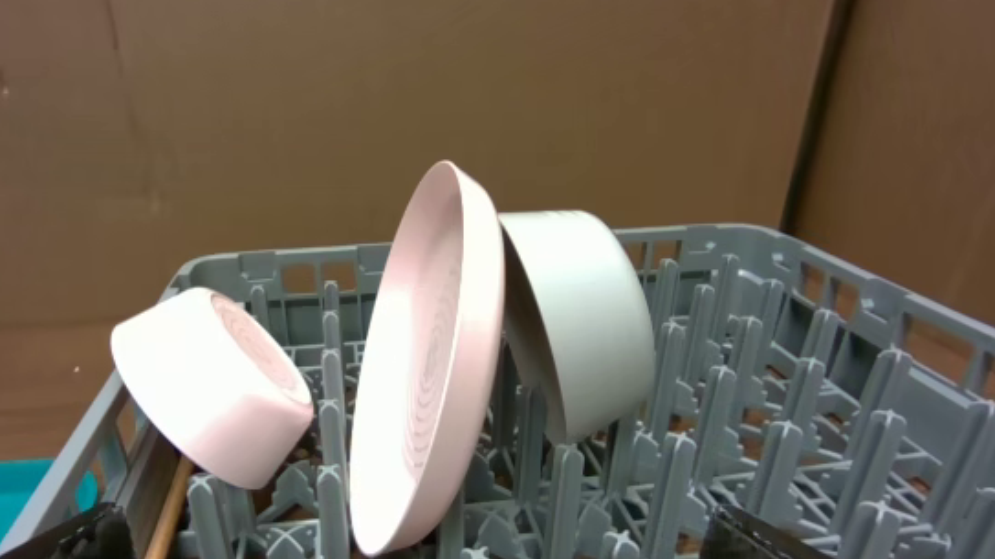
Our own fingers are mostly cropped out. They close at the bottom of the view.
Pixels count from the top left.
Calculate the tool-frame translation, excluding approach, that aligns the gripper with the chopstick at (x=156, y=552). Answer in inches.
left by 5.1 in / down by 6.2 in
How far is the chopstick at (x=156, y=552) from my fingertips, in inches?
approx. 9.9 in
